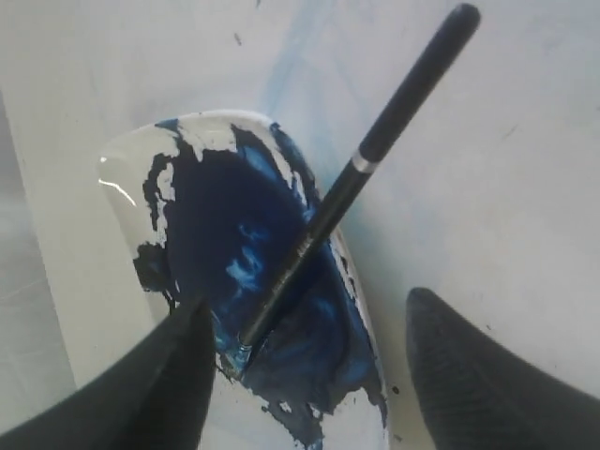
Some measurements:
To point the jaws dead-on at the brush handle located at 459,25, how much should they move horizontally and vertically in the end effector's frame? Adjust 5.2 centimetres to the right and 7.5 centimetres up.
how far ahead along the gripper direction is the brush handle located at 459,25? 6.2 centimetres more.
